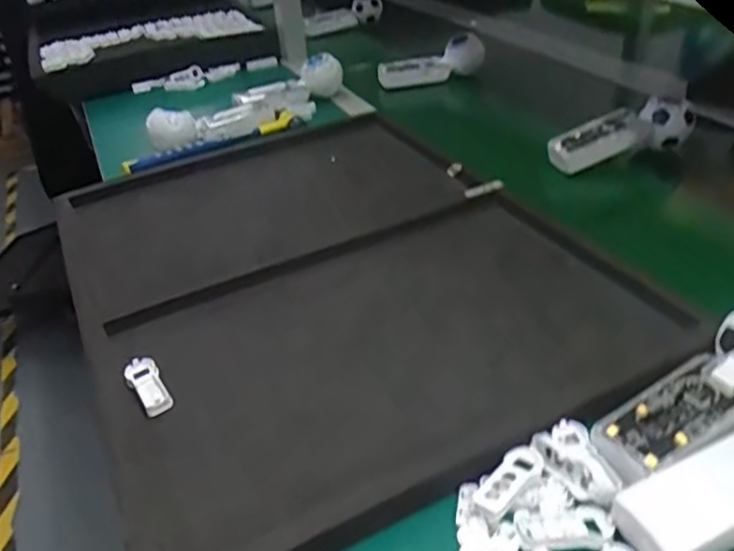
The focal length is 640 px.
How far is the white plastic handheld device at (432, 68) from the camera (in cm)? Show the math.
Edge pixels: (380, 85), (484, 46)
Real size ≈ 17.5 cm
Apparent size = √((484 − 380)² + (85 − 46)²) = 111 px
Distance from the camera = focal length × real size ÷ apparent size = 640 × 17.5 ÷ 111 = 100.9 cm
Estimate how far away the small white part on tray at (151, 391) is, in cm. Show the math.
Edge pixels: (133, 358), (162, 414)
Real size ≈ 4.7 cm
Apparent size = √((162 − 133)² + (414 − 358)²) = 63 px
Distance from the camera = focal length × real size ÷ apparent size = 640 × 4.7 ÷ 63 = 47.7 cm
